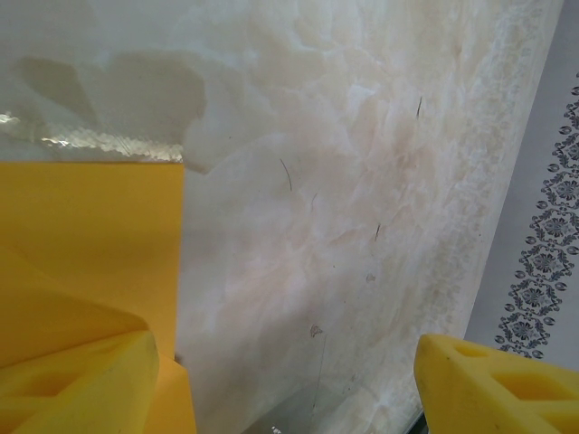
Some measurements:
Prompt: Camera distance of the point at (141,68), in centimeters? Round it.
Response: Its depth is about 8 cm.

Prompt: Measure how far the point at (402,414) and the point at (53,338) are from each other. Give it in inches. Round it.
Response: That's roughly 15 in.

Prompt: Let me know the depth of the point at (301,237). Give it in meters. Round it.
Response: Looks like 0.14 m.

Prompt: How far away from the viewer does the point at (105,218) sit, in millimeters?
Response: 77 mm.

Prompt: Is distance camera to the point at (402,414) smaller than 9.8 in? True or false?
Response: false

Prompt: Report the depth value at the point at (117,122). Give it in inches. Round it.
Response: It's roughly 3 in from the lens.

